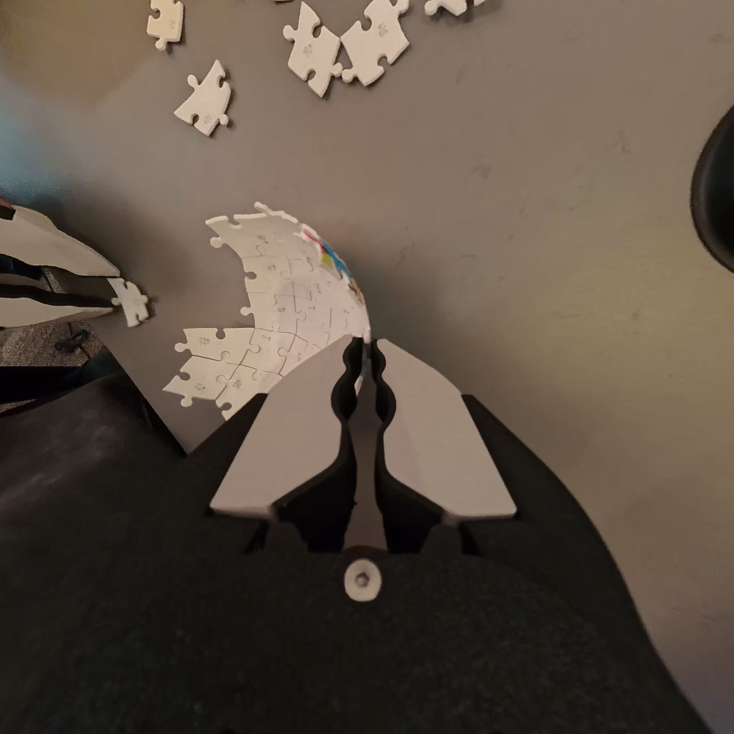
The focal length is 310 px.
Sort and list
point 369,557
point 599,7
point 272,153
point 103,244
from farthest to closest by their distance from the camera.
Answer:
point 103,244 → point 272,153 → point 599,7 → point 369,557

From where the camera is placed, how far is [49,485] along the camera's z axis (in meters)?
0.19

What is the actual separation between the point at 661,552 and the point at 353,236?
0.24 metres

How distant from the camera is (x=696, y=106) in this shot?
128 millimetres

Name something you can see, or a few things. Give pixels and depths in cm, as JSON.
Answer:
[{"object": "partly built puzzle ball", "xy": [286, 302], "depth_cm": 18.7}]

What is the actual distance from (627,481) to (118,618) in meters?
0.21

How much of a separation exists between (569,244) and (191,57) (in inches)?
9.44

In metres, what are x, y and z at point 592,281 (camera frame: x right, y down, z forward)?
(0.110, -0.041, 0.150)

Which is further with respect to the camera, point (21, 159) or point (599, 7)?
point (21, 159)

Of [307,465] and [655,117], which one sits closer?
[307,465]

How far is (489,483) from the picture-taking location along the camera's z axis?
6.9 cm

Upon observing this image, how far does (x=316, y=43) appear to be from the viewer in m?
0.16

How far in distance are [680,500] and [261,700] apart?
0.688ft

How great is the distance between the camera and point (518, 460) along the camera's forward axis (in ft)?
0.24

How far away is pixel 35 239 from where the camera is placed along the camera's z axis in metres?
0.18

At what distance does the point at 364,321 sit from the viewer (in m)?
0.14

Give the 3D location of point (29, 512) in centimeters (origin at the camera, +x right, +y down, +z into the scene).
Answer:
(-19.1, 8.3, 17.5)

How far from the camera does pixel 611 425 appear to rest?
15.9 cm
